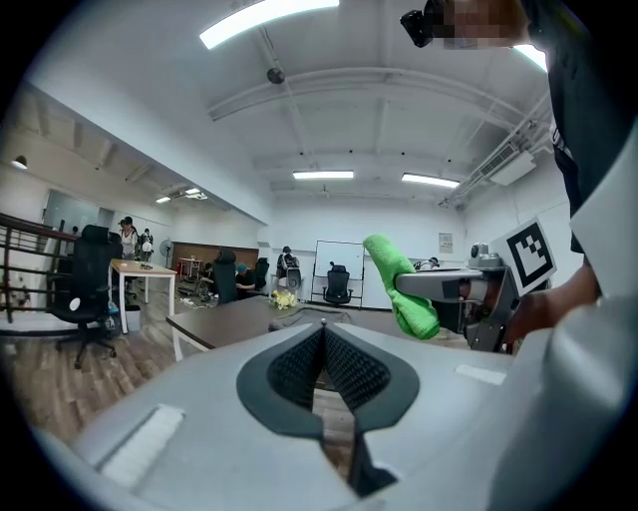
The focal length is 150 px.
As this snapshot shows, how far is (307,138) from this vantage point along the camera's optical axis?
2.346 m

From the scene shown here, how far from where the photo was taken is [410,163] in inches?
103.85

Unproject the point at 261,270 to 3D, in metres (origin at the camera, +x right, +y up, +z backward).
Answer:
(-1.625, -0.552, -3.920)

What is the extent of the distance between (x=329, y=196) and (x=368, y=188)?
1082mm

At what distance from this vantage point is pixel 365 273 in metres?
3.740

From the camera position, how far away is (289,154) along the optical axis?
2900mm

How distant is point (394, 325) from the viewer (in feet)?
2.470

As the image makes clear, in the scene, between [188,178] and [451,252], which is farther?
[451,252]

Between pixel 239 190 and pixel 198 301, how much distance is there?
2579mm

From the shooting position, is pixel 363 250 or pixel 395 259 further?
pixel 363 250

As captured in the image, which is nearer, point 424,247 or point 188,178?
point 188,178

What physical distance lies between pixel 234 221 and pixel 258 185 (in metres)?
1.845

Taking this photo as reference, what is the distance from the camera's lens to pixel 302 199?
13.930 ft

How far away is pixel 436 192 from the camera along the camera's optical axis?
320.3 cm

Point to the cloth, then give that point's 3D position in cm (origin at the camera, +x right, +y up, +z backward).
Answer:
[417, 317], at (10.9, -7.6, -14.5)

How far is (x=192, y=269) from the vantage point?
431.4 centimetres

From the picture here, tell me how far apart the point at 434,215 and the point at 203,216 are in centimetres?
768.2

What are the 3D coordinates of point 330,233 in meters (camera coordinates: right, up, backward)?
(0.249, 0.478, -4.001)
